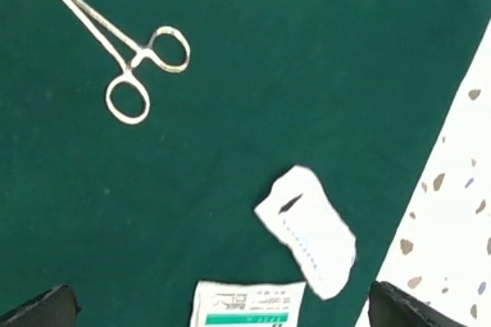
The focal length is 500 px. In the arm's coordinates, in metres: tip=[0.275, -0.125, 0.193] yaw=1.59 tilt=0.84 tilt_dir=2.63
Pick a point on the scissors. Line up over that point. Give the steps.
Scissors: pixel (86, 14)
Where the gripper would land: (89, 212)
Offset right in the picture ≈ 0.002 m
Offset up in the picture ≈ 0.114 m
Picture right, in the arm's axes = (cos(yaw), sin(yaw)) = (cos(1.59), sin(1.59)) = (-0.019, 1.000)
Picture up, in the arm's axes = (-sin(yaw), cos(yaw)) = (-1.000, -0.019)
Move = offset right × picture right + offset up × picture up = 0.002 × (-0.019, 1.000) + 0.114 × (-1.000, -0.019) = (-0.114, 0.000) m
Goal = tip + move = (0.275, -0.125) + (-0.114, 0.000) = (0.161, -0.125) m
Distance to move = √((-0.114)² + 0.000²) = 0.114 m
Lined up before moving (within 0.02 m)? 0.114 ≥ 0.02, so no
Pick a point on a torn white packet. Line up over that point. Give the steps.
Torn white packet: pixel (298, 213)
Where the gripper would land: (89, 212)
Offset right in the picture ≈ 0.146 m
Offset up in the picture ≈ -0.010 m
Picture right, in the arm's axes = (cos(yaw), sin(yaw)) = (cos(1.59), sin(1.59)) = (-0.019, 1.000)
Picture up, in the arm's axes = (-sin(yaw), cos(yaw)) = (-1.000, -0.019)
Move = offset right × picture right + offset up × picture up = 0.146 × (-0.019, 1.000) + (-0.010) × (-1.000, -0.019) = (0.007, 0.146) m
Goal = tip + move = (0.275, -0.125) + (0.007, 0.146) = (0.282, 0.021) m
Distance to move = √(0.007² + 0.146²) = 0.146 m
Lined up before moving (within 0.02 m)? 0.146 ≥ 0.02, so no
